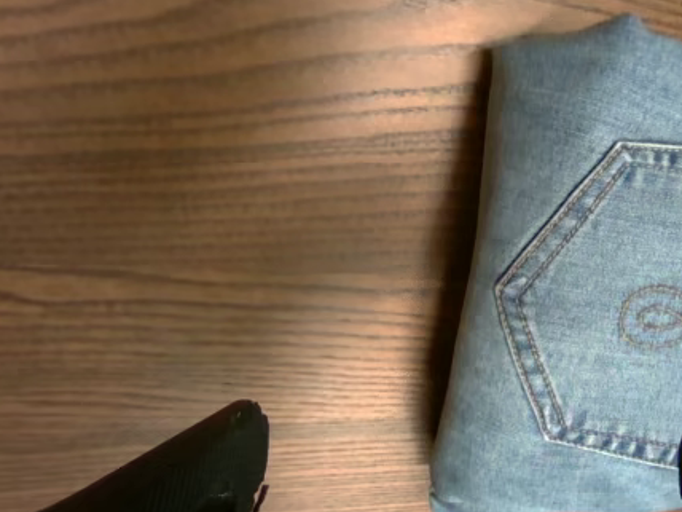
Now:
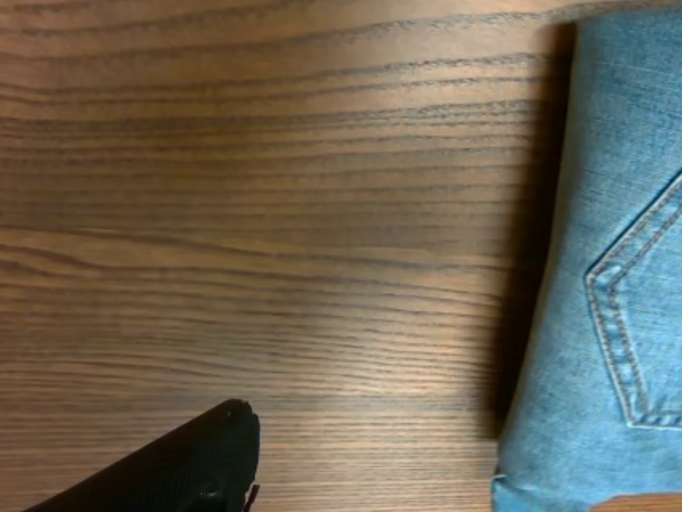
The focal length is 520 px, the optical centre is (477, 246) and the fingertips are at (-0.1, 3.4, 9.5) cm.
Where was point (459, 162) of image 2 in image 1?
[410, 188]
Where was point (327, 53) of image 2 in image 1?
[275, 85]
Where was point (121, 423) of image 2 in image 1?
[64, 462]
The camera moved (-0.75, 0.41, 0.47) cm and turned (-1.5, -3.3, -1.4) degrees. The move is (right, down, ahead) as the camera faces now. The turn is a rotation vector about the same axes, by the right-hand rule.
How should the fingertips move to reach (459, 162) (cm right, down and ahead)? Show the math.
In image 1: (410, 188)
Lens distortion: small
Without the rotation = (410, 188) rotated by (1.5, 3.3, 1.4) degrees = (442, 173)
Disparity in x = 442 - 459 = -17 px
Pixels from centre = 442 - 477 = -35 px
Depth = (focal length * move right - pixels from centre * move ahead) / disparity = (520 * (-0.75) - (-35) * 0.47) / (-17) = (-390 - (-16.45)) / (-17) = -373.55 / (-17) = 22.0 cm
Right of the camera = (x - centre x) * depth / focal length = (459 - 477) * 22.0 / 520 = -0.8 cm
Down from the camera = (y - centre y) * depth / focal length = (162 - 246) * 22.0 / 520 = -3.6 cm
From the fingertips = (right, down, depth) - fingertips = (-0.8, -3.6, 22.0) - (-0.1, 3.4, 9.5) = (-0.7, -7.0, 12.5) cm
Between the fingers? no
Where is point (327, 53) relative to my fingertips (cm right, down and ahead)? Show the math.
In image 1: (275, 85)
Lens distortion: small
Without the rotation = (275, 85) rotated by (1.5, 3.3, 1.4) degrees = (311, 69)
Disparity in x = 311 - 327 = -16 px
Pixels from centre = 311 - 477 = -166 px
Depth = (focal length * move right - pixels from centre * move ahead) / disparity = (520 * (-0.75) - (-166) * 0.47) / (-16) = (-390 - (-78.02)) / (-16) = -311.98 / (-16) = 19.5 cm
Right of the camera = (x - centre x) * depth / focal length = (327 - 477) * 19.5 / 520 = -5.6 cm
Down from the camera = (y - centre y) * depth / focal length = (53 - 246) * 19.5 / 520 = -7.2 cm
From the fingertips = (right, down, depth) - fingertips = (-5.6, -7.2, 19.5) - (-0.1, 3.4, 9.5) = (-5.5, -10.6, 10.0) cm
Between the fingers? no
